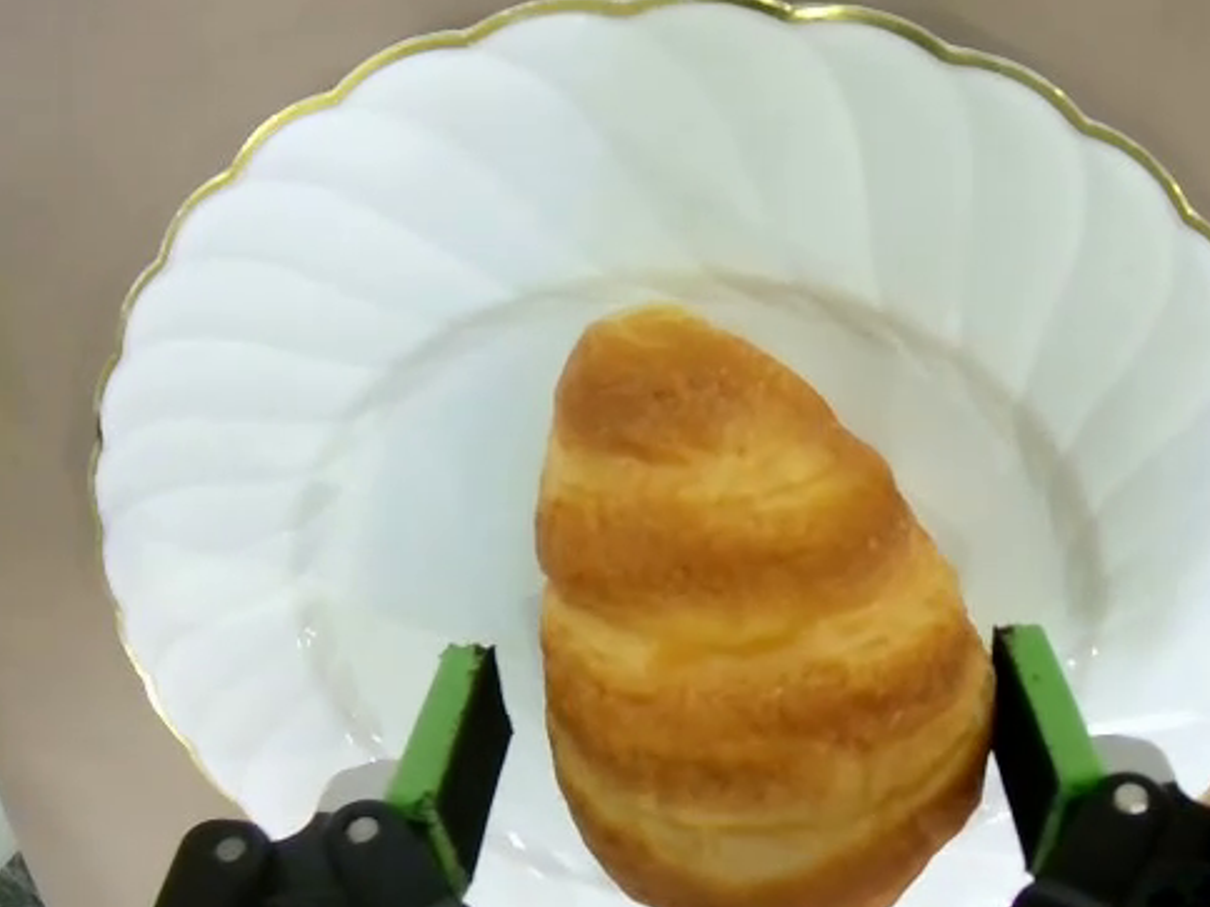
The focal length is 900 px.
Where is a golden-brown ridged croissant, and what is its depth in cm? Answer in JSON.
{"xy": [766, 663], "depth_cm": 10.9}
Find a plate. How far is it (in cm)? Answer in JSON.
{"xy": [883, 201], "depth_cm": 11.0}
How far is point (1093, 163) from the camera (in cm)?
10.4
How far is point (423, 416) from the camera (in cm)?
13.2
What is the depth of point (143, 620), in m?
0.15
